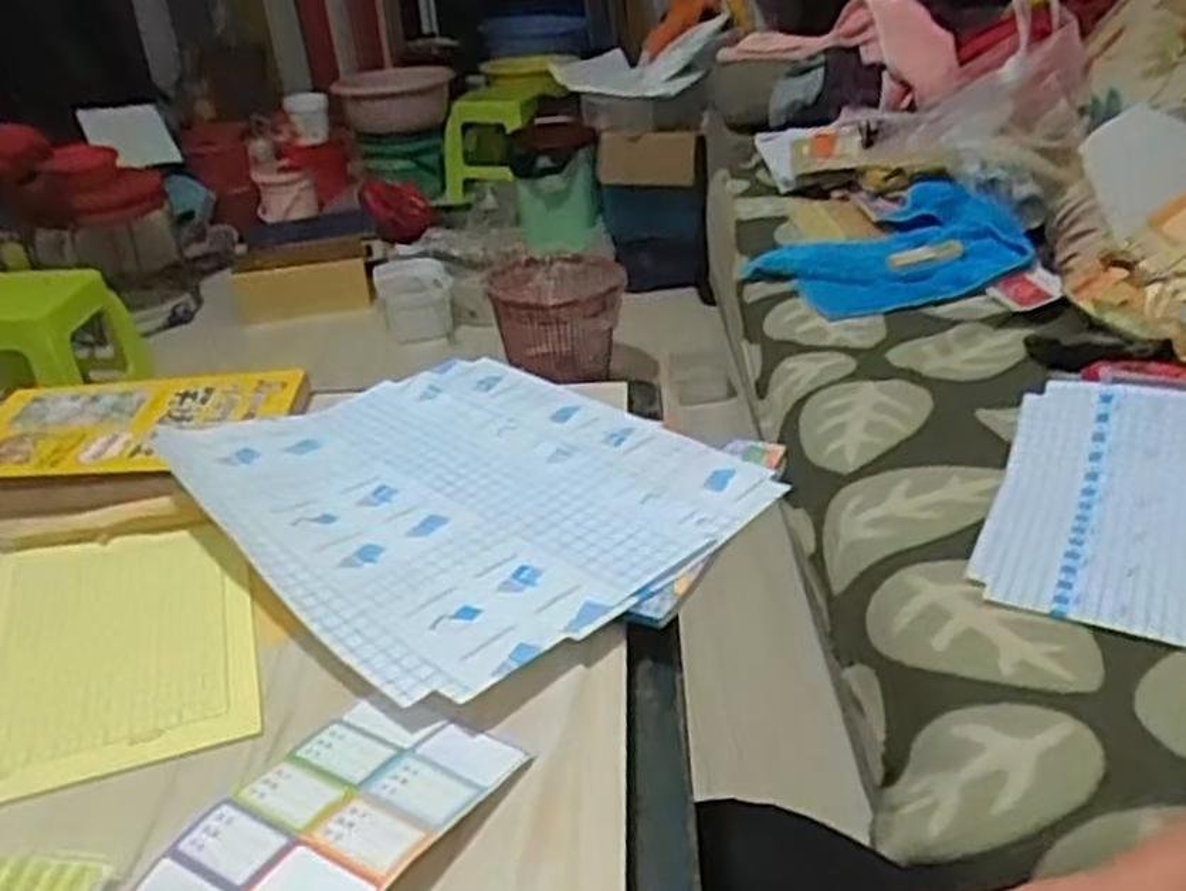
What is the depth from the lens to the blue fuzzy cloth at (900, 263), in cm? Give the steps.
Opposite edges: (742, 276), (1035, 252)
Actual span parallel to the image plane ≈ 37.9 cm
Apparent span = sqrt((1035 - 742)^2 + (276 - 252)^2) = 294 px
Focal length ≈ 1030 px
Depth = focal length * actual span / apparent span = 1030 * 37.9 / 294 = 132.8 cm
